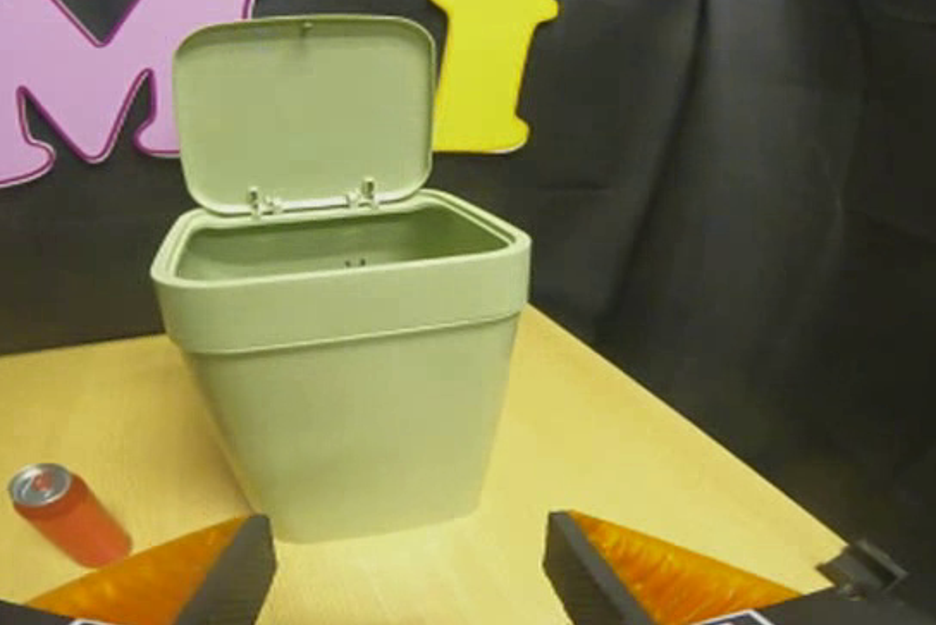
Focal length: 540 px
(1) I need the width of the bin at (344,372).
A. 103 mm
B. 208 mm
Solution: B.
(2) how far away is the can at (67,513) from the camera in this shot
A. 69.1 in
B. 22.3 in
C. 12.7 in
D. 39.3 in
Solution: C.
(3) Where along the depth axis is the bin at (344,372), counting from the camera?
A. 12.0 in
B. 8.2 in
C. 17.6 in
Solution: A.
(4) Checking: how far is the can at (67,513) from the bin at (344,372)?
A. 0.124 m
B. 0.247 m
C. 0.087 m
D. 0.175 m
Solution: B.
